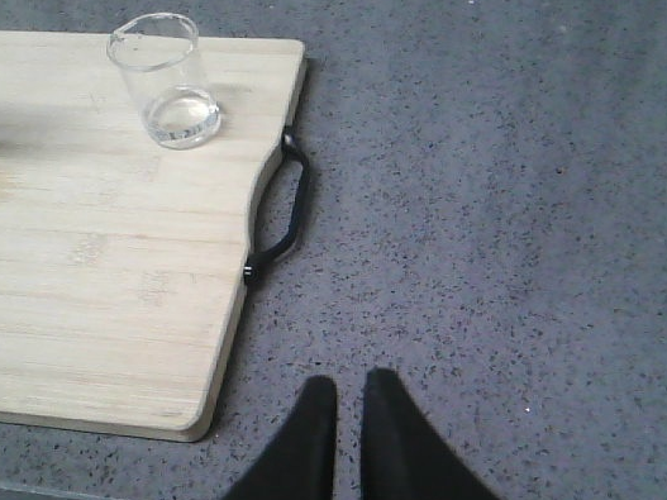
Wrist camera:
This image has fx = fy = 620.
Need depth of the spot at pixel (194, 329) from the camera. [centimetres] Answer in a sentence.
Along the camera's viewing axis, the spot at pixel (194, 329) is 29.7 centimetres out.
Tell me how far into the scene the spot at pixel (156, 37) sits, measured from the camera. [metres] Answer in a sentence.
The spot at pixel (156, 37) is at a depth of 0.354 metres.
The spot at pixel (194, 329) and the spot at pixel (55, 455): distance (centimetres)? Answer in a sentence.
From the spot at pixel (194, 329) to the spot at pixel (55, 455) it is 8.0 centimetres.
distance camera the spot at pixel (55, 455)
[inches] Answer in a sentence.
The distance from the camera to the spot at pixel (55, 455) is 11.2 inches.
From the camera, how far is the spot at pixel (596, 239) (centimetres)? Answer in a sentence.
Along the camera's viewing axis, the spot at pixel (596, 239) is 33.2 centimetres out.
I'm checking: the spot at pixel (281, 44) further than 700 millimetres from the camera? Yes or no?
no
